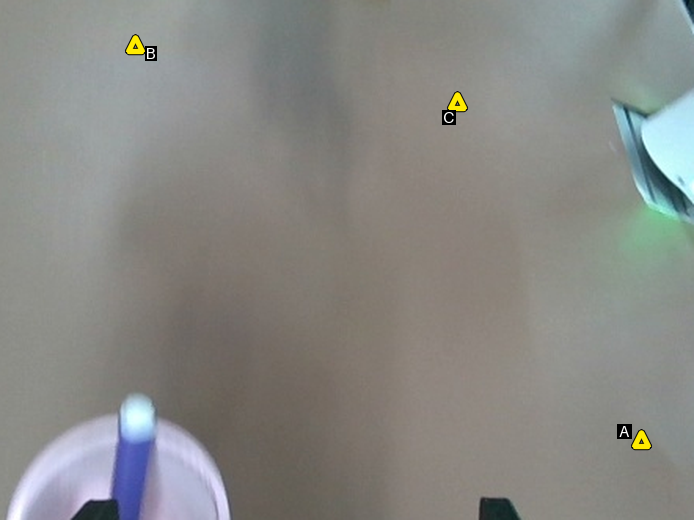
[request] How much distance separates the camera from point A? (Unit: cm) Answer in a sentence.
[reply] It's roughly 50.8 centimeters from the lens.
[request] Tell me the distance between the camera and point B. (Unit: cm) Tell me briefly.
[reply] About 54.6 centimeters.
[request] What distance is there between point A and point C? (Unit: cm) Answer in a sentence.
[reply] That's roughly 39.5 centimeters.
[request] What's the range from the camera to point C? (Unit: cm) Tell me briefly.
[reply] Estimated at 68.9 centimeters.
